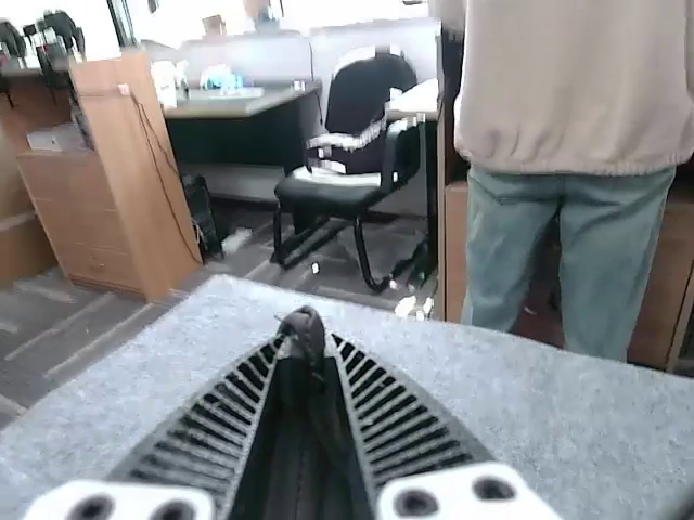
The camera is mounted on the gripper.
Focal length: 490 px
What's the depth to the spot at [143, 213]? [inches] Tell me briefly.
The spot at [143, 213] is at a depth of 77.1 inches.
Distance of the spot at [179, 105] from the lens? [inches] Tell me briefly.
The spot at [179, 105] lies at roughly 86.2 inches from the camera.
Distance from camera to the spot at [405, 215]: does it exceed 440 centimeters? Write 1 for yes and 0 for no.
0
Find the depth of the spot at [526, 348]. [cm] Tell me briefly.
The spot at [526, 348] is at a depth of 46.6 centimeters.
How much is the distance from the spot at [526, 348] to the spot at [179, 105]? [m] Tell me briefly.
Straight-line distance, the spot at [526, 348] to the spot at [179, 105]: 2.071 meters.
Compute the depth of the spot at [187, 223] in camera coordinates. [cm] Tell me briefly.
From where the picture was taken, the spot at [187, 223] is about 216.4 centimeters away.
